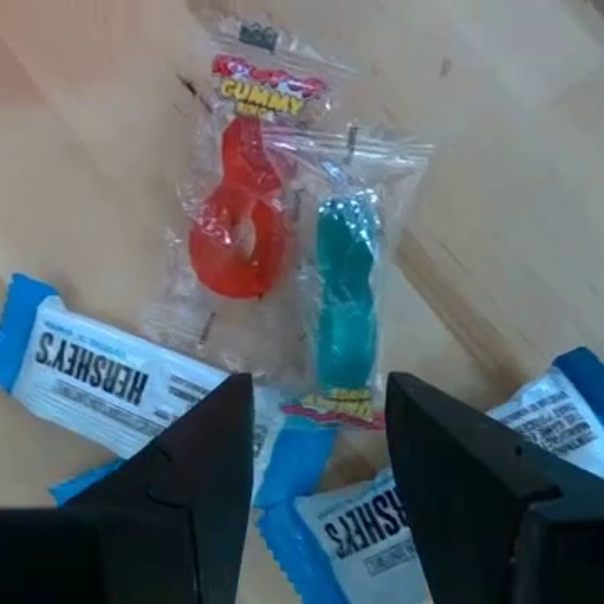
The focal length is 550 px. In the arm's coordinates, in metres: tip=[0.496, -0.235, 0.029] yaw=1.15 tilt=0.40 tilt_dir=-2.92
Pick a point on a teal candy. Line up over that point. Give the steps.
Teal candy: at (349, 225)
Going straight down, the gripper lands at: (337, 385)
Gap right in the picture ≈ 0.002 m
Gap up in the picture ≈ 0.036 m
Picture right, in the arm's axes = (cos(yaw), sin(yaw)) = (cos(1.15), sin(1.15)) = (0.408, 0.913)
Picture up, in the arm's axes = (-sin(yaw), cos(yaw)) = (-0.913, 0.408)
Move = gap right × picture right + gap up × picture up = 0.002 × (0.408, 0.913) + 0.036 × (-0.913, 0.408) = (-0.032, 0.017) m
Goal = tip + move = (0.496, -0.235) + (-0.032, 0.017) = (0.464, -0.218) m
Distance to move = √((-0.032)² + 0.017²) = 0.036 m
Lined up already (within 0.02 m)? 0.036 ≥ 0.02, so no
